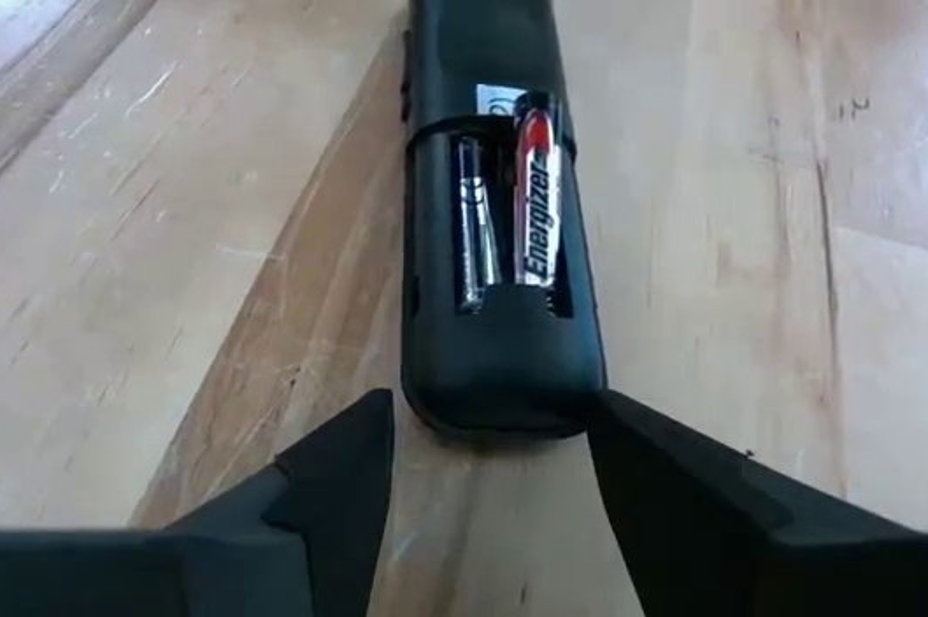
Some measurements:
- wrist view, how much up or down to line the jaws with the white label in centimeters? No need to be exact.
- 6 cm up
